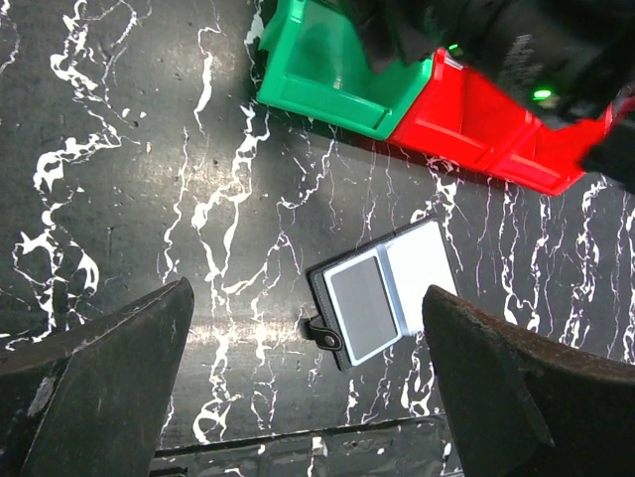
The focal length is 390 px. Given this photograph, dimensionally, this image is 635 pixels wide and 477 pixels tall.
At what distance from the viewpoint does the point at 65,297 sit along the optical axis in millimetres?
271

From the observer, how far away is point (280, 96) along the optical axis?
11.77 inches

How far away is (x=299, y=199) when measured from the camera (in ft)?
1.125

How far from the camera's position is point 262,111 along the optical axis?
327 mm

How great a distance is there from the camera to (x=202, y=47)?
1.002 feet

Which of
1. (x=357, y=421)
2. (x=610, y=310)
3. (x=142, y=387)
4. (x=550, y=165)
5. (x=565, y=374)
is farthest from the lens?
(x=610, y=310)

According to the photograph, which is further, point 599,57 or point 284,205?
point 284,205

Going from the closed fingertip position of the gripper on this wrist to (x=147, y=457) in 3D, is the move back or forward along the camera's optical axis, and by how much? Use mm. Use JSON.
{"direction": "back", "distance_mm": 39}

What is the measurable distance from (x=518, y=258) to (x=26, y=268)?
0.486m

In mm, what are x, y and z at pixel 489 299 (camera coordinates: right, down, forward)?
(206, 67, 444)

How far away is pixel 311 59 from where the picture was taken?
0.344 meters

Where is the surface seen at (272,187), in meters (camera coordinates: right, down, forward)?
(-0.032, -0.046, 0.332)

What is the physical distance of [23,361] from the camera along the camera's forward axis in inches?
2.87

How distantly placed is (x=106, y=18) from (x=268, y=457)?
14.65 inches

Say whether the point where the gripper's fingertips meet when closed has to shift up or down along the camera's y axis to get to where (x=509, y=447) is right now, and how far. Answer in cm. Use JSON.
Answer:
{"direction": "down", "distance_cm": 2.6}

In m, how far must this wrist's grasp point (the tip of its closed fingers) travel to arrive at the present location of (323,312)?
0.204

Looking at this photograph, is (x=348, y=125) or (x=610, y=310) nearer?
(x=348, y=125)

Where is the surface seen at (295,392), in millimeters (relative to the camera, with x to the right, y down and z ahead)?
(-14, 134, 346)

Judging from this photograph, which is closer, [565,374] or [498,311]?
[565,374]

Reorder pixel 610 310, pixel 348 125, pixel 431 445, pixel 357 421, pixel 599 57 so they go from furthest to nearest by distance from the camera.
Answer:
1. pixel 610 310
2. pixel 431 445
3. pixel 357 421
4. pixel 348 125
5. pixel 599 57

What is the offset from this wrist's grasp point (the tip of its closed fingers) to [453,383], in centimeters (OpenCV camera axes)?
(4.5, 2.4, -3.3)

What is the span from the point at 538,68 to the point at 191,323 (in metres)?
0.278

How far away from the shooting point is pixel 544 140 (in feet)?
1.496

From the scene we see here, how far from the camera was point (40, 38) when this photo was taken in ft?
0.856

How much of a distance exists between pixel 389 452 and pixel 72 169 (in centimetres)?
38.3

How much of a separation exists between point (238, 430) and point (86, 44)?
0.319 meters

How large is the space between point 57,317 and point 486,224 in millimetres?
420
